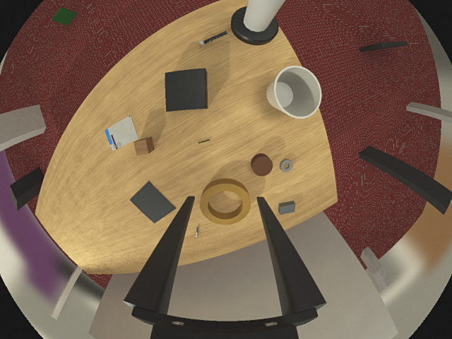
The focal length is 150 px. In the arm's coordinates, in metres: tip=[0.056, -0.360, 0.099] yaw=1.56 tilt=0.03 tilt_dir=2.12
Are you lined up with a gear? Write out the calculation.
Gear: at (284, 162)
Spot straight below the gripper: (224, 150)
Offset right in the picture: about 0.126 m
Offset up in the picture: about -0.023 m
Picture right, in the arm's axes = (cos(yaw), sin(yaw)) = (cos(1.56), sin(1.56)) = (0.011, 1.000)
Picture up, in the arm's axes = (-sin(yaw), cos(yaw)) = (-1.000, 0.011)
Move = offset right * picture right + offset up * picture up = 0.126 * (0.011, 1.000) + (-0.023) * (-1.000, 0.011) = (0.024, 0.126) m
Target = tip + move = (0.056, -0.360) + (0.024, 0.126) = (0.080, -0.234) m
Length of the move = sqrt(0.024^2 + 0.126^2) = 0.128 m
Lined up (within 0.02 m)? 0.128 >= 0.02, so no
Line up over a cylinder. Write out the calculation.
Cylinder: at (261, 164)
Spot straight below the gripper: (224, 150)
Offset right in the picture: about 0.073 m
Offset up in the picture: about -0.022 m
Picture right, in the arm's axes = (cos(yaw), sin(yaw)) = (cos(1.56), sin(1.56)) = (0.011, 1.000)
Picture up, in the arm's axes = (-sin(yaw), cos(yaw)) = (-1.000, 0.011)
Move = offset right * picture right + offset up * picture up = 0.073 * (0.011, 1.000) + (-0.022) * (-1.000, 0.011) = (0.023, 0.073) m
Target = tip + move = (0.056, -0.360) + (0.023, 0.073) = (0.079, -0.287) m
Length of the move = sqrt(0.023^2 + 0.073^2) = 0.077 m
Lined up before the move (within 0.02 m)? 0.077 >= 0.02, so no
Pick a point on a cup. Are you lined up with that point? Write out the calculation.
Cup: at (295, 92)
Spot straight below the gripper: (224, 150)
Offset right in the picture: about 0.134 m
Offset up in the picture: about 0.122 m
Picture right, in the arm's axes = (cos(yaw), sin(yaw)) = (cos(1.56), sin(1.56)) = (0.011, 1.000)
Picture up, in the arm's axes = (-sin(yaw), cos(yaw)) = (-1.000, 0.011)
Move = offset right * picture right + offset up * picture up = 0.134 * (0.011, 1.000) + 0.122 * (-1.000, 0.011) = (-0.121, 0.135) m
Target = tip + move = (0.056, -0.360) + (-0.121, 0.135) = (-0.065, -0.225) m
Length of the move = sqrt((-0.121)^2 + 0.135^2) = 0.181 m
Lined up (within 0.02 m)? 0.181 >= 0.02, so no
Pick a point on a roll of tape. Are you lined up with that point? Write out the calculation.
Roll of tape: at (224, 216)
Spot straight below the gripper: (224, 150)
Offset right in the picture: about 0.003 m
Offset up in the picture: about -0.154 m
Picture right, in the arm's axes = (cos(yaw), sin(yaw)) = (cos(1.56), sin(1.56)) = (0.011, 1.000)
Picture up, in the arm's axes = (-sin(yaw), cos(yaw)) = (-1.000, 0.011)
Move = offset right * picture right + offset up * picture up = 0.003 * (0.011, 1.000) + (-0.154) * (-1.000, 0.011) = (0.154, 0.001) m
Target = tip + move = (0.056, -0.360) + (0.154, 0.001) = (0.210, -0.359) m
Length of the move = sqrt(0.154^2 + 0.001^2) = 0.154 m
Lined up (within 0.02 m)? 0.154 >= 0.02, so no
